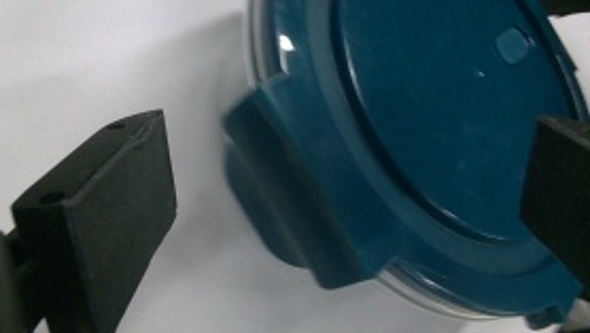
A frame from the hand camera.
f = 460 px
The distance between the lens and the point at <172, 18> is 0.174 metres.
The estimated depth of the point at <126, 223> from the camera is 0.084 metres.
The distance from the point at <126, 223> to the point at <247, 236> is 0.083 metres.
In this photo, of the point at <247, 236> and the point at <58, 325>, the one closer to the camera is the point at <58, 325>.
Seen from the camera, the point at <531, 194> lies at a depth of 0.098 metres.
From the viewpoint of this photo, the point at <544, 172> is 0.094 metres away.
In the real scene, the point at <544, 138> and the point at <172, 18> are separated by 0.136 metres, point to point.
